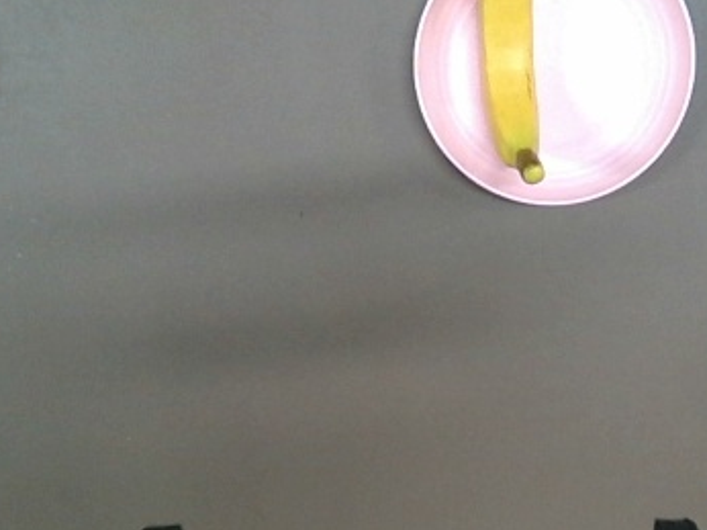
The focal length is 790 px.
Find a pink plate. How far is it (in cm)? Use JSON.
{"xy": [616, 37], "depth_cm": 55.9}
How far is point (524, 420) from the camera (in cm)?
64.2
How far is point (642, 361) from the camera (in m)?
0.625
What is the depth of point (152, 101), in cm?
59.1
